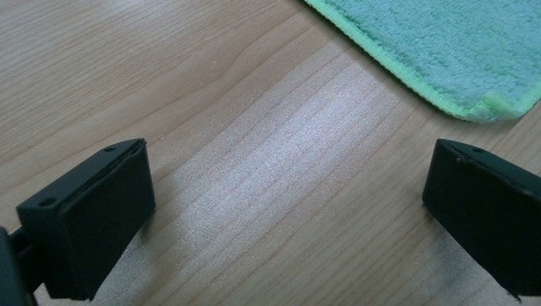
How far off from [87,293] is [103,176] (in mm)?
25

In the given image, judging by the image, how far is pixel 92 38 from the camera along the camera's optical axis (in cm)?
12.4

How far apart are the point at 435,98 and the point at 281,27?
0.242 feet

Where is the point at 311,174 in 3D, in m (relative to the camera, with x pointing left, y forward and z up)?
(-0.015, 0.101, -0.008)

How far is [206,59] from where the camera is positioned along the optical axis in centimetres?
12.0

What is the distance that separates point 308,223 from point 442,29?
4.37 inches

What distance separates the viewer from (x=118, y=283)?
0.087 meters

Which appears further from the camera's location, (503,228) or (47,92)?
(47,92)

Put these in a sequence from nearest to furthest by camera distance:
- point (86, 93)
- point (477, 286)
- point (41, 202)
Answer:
point (41, 202) < point (477, 286) < point (86, 93)

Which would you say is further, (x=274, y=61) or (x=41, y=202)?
(x=274, y=61)

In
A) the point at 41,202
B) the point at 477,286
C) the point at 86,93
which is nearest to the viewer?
the point at 41,202

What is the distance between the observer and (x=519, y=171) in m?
0.063

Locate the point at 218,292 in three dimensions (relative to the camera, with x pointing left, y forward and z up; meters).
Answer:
(0.016, 0.086, -0.043)

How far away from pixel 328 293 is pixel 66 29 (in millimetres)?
155

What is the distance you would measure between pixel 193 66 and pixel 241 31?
29 mm

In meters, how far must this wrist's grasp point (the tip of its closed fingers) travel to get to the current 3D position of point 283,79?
0.028

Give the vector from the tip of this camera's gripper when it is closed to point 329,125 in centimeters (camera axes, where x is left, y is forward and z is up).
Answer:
(-1.8, 0.1, 0.6)

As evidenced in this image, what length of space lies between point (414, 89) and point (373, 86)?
17 millimetres

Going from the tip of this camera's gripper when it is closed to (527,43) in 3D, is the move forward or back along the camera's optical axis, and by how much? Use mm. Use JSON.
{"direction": "forward", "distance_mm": 18}

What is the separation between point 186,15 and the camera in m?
0.130

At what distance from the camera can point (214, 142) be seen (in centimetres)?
10.5

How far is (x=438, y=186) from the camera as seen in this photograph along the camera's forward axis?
3.15 inches

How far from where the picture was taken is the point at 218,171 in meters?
0.101

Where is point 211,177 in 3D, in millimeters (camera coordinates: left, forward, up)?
(21, 100, -9)

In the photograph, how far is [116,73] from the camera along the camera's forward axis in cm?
11.7

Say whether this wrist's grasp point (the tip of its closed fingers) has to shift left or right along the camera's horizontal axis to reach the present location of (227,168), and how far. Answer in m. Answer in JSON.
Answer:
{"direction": "left", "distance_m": 0.020}
